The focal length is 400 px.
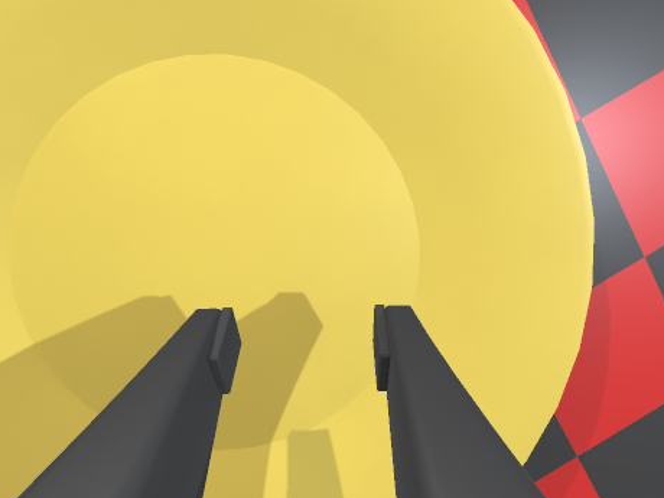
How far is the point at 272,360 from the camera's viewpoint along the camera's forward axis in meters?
0.134

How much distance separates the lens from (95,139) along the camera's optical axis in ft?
0.391

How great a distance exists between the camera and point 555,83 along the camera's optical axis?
0.106 m

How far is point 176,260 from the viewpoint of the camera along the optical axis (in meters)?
0.126

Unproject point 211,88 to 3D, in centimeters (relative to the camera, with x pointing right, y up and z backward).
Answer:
(-3.6, 4.8, -11.9)

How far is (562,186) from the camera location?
0.113 m

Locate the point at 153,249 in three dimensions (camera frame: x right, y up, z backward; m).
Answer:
(-0.055, 0.000, -0.125)

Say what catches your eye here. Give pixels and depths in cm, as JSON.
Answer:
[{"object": "plate", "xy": [208, 168], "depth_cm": 12.2}]

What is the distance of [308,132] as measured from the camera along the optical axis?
12.2 centimetres

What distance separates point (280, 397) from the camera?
13.6 cm

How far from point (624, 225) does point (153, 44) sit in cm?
16.5

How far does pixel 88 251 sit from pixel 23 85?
0.163ft

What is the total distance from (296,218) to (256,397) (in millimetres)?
61

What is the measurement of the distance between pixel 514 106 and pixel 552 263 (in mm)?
48

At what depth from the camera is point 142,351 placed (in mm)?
130
